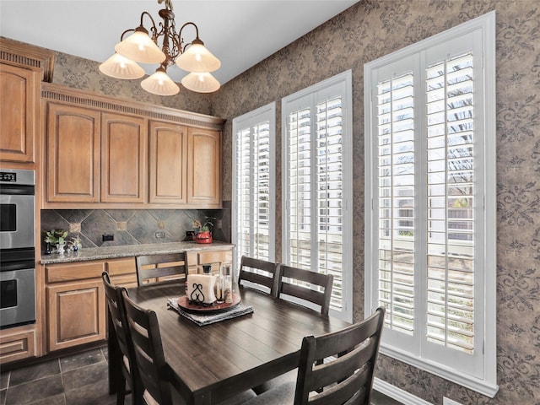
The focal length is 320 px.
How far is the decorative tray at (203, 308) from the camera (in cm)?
174.5
